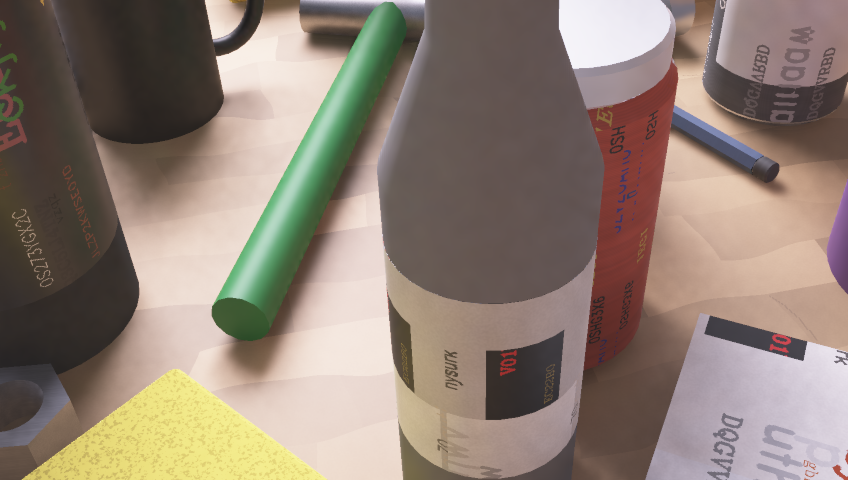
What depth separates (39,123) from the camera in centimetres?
33.1

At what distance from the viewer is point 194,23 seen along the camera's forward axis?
492mm

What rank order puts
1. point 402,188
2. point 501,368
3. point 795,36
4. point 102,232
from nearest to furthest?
point 402,188
point 501,368
point 102,232
point 795,36

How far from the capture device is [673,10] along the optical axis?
548 millimetres

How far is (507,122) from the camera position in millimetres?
220

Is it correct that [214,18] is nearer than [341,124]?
No

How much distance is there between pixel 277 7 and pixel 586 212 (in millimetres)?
436

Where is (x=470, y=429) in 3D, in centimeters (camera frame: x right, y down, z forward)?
(1.4, 5.5, 27.9)

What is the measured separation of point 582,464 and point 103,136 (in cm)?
31.9

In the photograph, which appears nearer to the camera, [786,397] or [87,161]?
[786,397]

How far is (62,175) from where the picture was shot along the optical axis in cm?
34.7

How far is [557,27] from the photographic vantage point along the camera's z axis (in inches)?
8.71

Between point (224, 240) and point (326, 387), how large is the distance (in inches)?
4.21

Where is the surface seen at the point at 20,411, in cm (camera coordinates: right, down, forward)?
(-15.6, 6.6, 36.8)

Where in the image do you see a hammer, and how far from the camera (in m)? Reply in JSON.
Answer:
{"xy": [315, 158], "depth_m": 0.452}

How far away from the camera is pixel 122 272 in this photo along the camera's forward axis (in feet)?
1.307

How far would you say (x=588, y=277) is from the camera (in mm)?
260

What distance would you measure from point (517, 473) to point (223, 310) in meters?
0.151
